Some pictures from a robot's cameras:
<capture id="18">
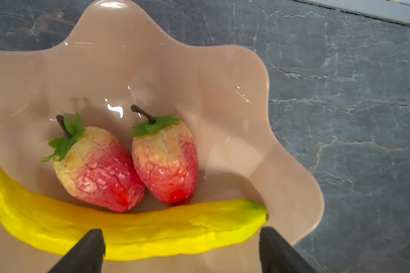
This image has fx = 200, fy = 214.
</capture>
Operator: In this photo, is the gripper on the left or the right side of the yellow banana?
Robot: Right
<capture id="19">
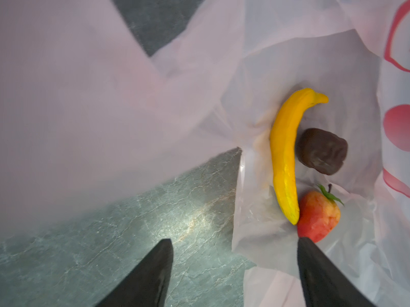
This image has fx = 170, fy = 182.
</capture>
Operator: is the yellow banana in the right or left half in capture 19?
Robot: Right
